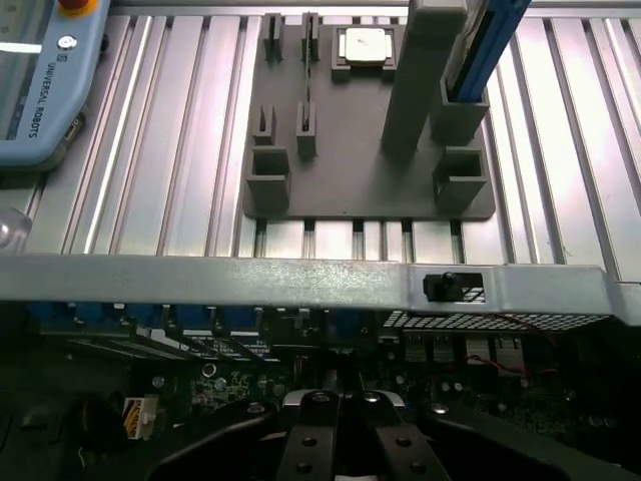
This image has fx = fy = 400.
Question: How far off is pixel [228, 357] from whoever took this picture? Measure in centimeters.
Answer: Roughly 24.2 centimeters.

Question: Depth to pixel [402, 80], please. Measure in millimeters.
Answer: Roughly 266 millimeters.

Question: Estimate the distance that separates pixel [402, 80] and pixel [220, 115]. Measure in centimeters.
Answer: Roughly 18.3 centimeters.

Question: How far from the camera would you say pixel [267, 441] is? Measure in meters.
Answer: Roughly 0.099 meters.

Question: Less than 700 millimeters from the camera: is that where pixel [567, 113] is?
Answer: Yes.

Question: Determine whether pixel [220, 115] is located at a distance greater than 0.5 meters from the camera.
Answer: No.

